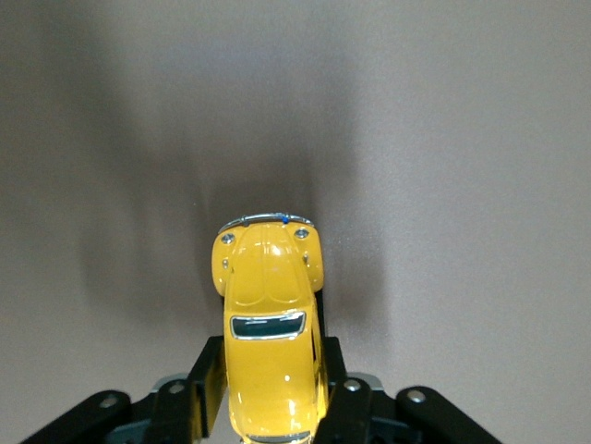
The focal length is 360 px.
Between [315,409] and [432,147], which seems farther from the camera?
[432,147]

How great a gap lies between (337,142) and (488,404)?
0.146 m

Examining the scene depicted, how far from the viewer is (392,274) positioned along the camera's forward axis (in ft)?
0.541

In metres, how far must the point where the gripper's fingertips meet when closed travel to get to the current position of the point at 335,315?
0.033

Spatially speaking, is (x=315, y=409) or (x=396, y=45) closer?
(x=315, y=409)

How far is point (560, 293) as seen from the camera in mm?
167

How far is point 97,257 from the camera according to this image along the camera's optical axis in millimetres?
161

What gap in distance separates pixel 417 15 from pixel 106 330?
198mm

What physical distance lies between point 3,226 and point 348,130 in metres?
0.160

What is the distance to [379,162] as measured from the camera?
0.159 meters

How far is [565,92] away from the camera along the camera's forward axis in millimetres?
157

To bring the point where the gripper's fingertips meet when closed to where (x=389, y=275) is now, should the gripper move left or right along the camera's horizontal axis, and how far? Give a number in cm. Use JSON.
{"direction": "right", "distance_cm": 5.3}

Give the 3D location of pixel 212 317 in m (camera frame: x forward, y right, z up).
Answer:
(0.167, -0.040, -0.044)

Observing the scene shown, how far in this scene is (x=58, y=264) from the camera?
0.530 ft

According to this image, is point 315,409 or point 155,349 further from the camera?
point 155,349

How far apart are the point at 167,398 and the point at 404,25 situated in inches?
6.65

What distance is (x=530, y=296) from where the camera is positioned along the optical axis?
6.58 inches

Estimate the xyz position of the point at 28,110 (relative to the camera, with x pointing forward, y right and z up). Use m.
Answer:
(0.154, -0.118, 0.049)

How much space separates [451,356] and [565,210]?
0.086 meters

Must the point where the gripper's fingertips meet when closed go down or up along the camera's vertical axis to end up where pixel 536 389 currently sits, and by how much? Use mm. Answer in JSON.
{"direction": "down", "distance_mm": 21}

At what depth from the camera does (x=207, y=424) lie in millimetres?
123

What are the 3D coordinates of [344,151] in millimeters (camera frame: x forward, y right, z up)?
(158, 21, 32)

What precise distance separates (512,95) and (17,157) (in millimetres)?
221

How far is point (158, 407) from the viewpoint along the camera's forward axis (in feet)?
0.341

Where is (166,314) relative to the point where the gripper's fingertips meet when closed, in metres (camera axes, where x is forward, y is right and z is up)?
(0.001, -0.050, 0.018)
